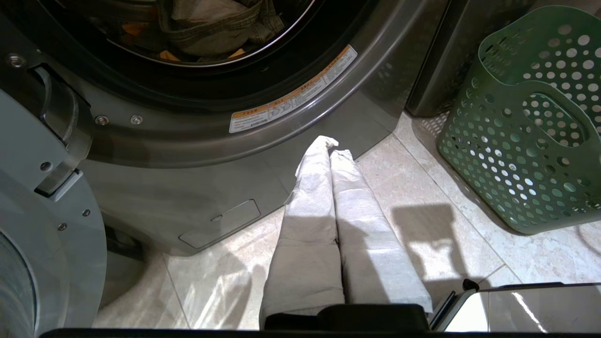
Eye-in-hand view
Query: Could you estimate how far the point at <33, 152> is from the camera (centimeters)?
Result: 23.7
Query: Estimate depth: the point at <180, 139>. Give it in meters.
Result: 0.422
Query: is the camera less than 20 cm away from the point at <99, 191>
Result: No
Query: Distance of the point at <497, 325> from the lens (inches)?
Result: 16.2
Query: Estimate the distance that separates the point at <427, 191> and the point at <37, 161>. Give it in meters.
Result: 0.732
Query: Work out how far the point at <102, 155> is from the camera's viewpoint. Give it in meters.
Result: 0.348
